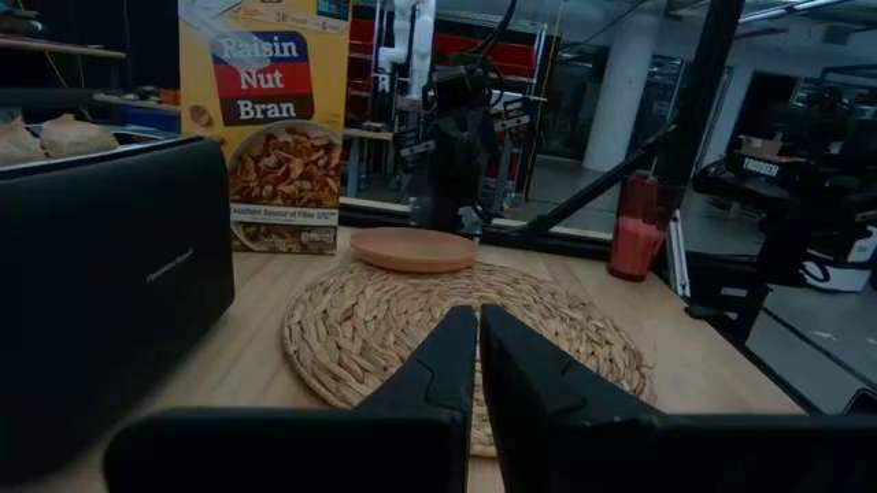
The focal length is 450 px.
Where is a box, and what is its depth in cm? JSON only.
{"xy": [263, 47], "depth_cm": 51.1}
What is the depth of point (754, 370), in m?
0.491
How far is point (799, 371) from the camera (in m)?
2.114
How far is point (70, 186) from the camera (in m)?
0.233
